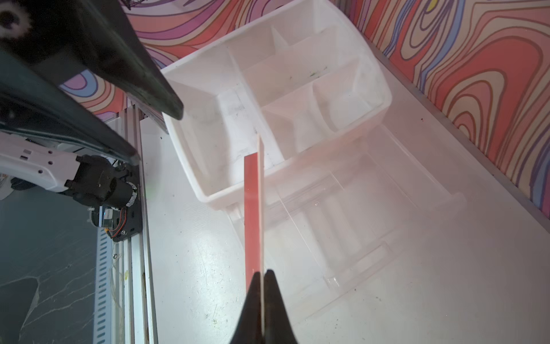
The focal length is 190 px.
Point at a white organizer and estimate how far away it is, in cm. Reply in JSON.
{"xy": [302, 103], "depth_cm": 23.5}
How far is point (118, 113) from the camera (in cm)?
63.8
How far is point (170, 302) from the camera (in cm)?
38.9
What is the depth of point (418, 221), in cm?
36.1
